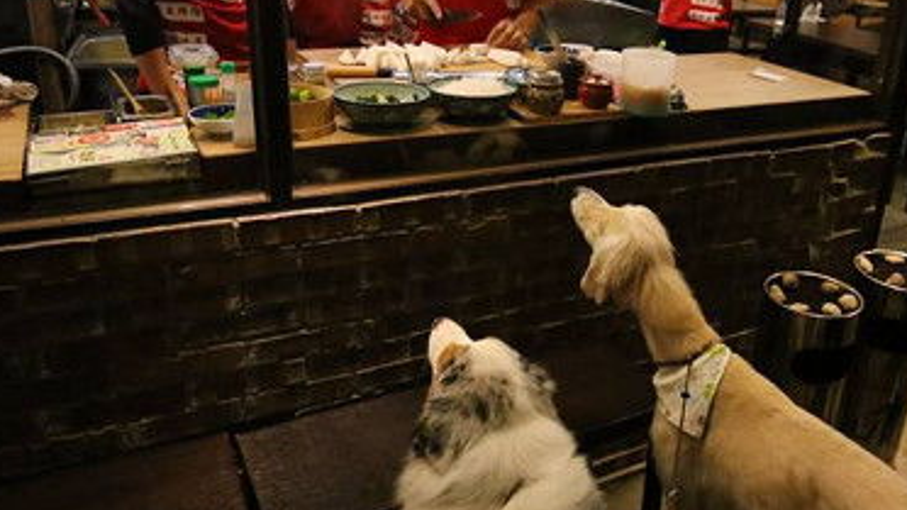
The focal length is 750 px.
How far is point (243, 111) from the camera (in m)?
2.170
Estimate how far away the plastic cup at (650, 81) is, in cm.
268.6
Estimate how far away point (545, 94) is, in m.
2.631
